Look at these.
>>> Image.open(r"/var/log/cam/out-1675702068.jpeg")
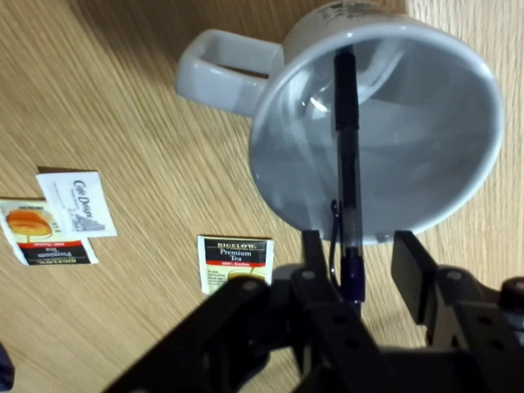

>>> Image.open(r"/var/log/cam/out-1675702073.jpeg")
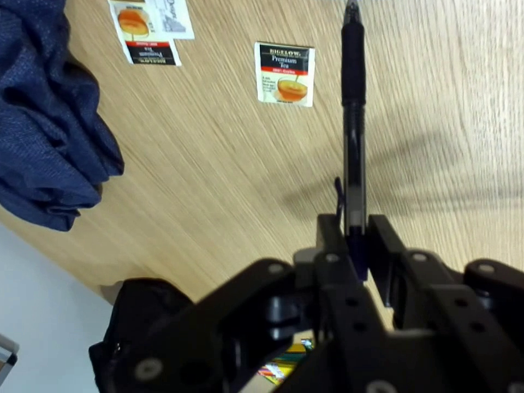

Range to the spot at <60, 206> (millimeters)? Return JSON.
{"result_mm": 585}
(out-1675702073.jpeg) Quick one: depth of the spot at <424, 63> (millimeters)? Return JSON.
{"result_mm": 331}
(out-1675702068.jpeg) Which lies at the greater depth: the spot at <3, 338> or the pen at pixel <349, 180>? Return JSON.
{"result": "spot at <3, 338>"}
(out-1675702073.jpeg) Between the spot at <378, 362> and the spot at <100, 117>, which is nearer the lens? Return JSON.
{"result": "spot at <378, 362>"}
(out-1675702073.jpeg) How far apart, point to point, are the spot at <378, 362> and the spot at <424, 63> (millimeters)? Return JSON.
{"result_mm": 314}
